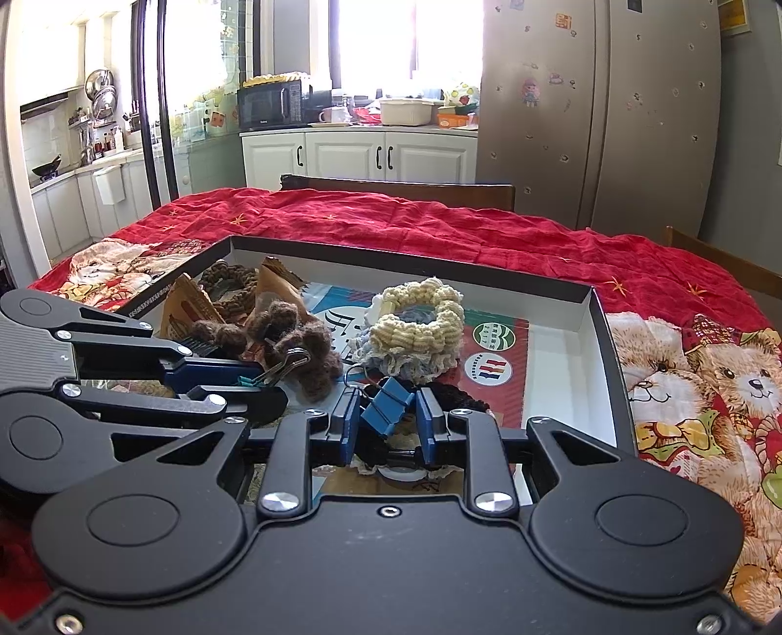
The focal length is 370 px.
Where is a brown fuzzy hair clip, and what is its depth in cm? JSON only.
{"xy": [293, 337], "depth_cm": 17.7}
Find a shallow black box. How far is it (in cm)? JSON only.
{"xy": [599, 313], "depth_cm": 21.1}
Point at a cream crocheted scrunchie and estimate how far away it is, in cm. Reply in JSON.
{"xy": [421, 313], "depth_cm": 22.4}
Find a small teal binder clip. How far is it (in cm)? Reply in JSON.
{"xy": [249, 380], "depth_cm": 17.0}
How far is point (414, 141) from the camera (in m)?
1.56
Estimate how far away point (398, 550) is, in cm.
4.5
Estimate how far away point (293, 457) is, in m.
0.07
